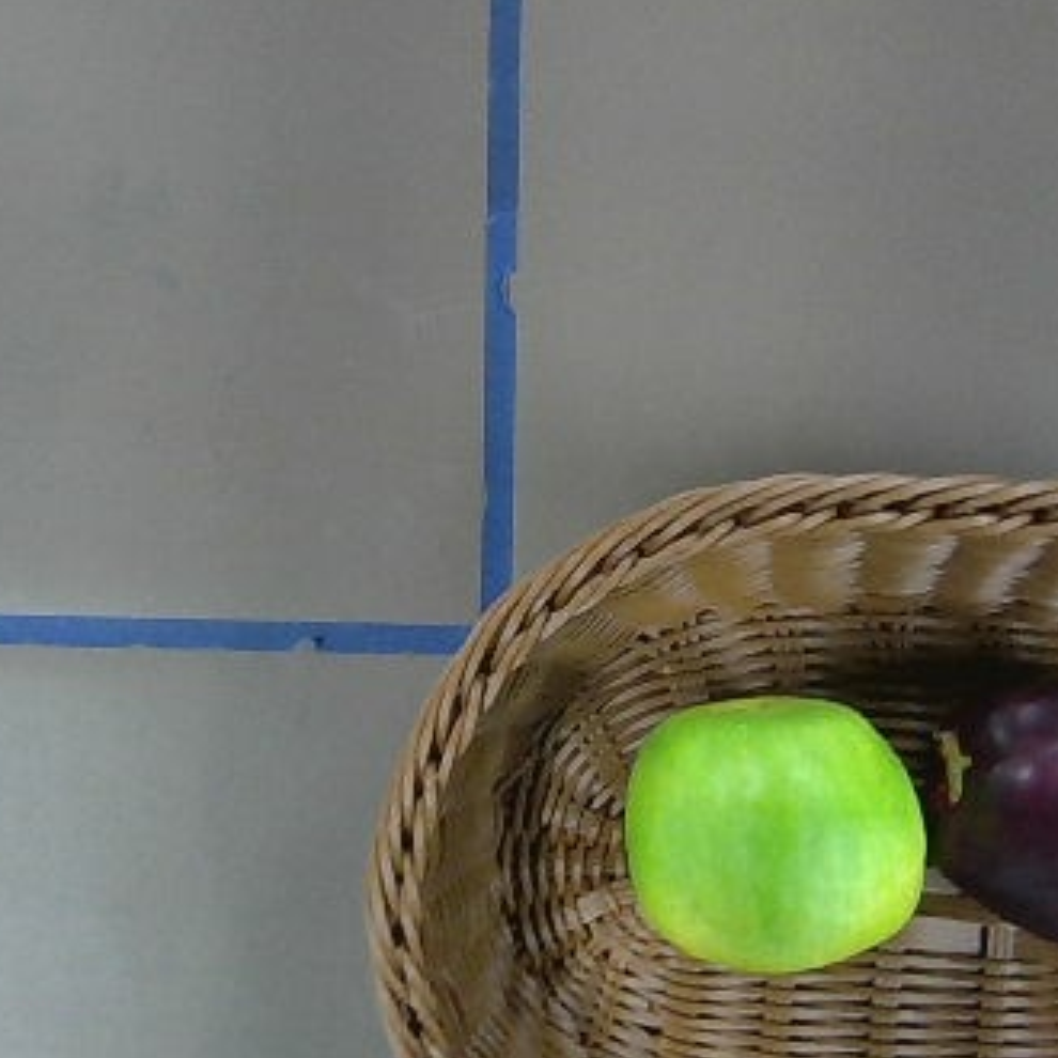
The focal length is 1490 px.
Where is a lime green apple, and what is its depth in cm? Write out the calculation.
Location: (774, 806)
Edges: (626, 835), (924, 835)
Span in pixels = 924 − 626 = 298 px
True span ≈ 7.8 cm
Distance from the camera = focal length × true span / span in pixels = 1490 × 7.8 / 298 = 39.0 cm
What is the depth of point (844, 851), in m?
0.386
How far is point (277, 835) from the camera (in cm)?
48.3
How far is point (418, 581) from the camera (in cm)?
47.7
